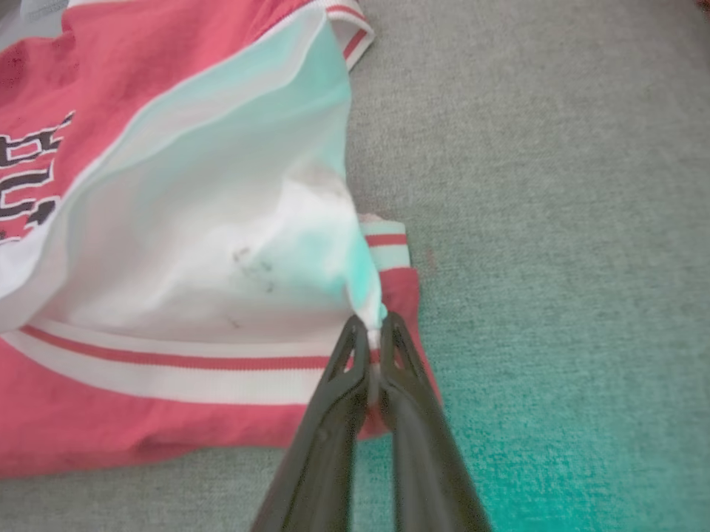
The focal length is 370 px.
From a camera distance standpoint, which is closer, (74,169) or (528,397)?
(528,397)

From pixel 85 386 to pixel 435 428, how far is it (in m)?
0.115

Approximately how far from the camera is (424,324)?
0.358ft

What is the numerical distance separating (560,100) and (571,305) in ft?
0.253

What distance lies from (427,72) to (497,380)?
0.400ft

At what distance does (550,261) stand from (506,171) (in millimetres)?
35

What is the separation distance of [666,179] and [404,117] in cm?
9.0

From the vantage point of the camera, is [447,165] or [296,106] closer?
[296,106]

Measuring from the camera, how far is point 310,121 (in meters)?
0.099

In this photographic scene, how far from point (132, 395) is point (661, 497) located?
0.151m

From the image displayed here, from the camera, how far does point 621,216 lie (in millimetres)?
109

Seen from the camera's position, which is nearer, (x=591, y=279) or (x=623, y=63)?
(x=591, y=279)

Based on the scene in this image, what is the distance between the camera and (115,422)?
0.109 m

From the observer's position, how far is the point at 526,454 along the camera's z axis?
91mm

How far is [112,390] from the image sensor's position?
11.4 centimetres

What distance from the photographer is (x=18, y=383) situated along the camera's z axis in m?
0.121

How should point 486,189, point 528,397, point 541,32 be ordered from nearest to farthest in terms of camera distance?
point 528,397 → point 486,189 → point 541,32

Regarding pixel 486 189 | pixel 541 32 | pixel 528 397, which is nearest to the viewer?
pixel 528 397

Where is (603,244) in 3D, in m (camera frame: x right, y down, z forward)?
(0.075, -0.007, 0.107)

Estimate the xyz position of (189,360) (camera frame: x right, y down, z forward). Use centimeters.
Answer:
(-5.0, 2.9, 11.0)

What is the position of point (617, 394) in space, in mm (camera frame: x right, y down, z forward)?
(70, 34, 91)

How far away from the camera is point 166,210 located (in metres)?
0.102

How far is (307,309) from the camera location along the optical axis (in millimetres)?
99
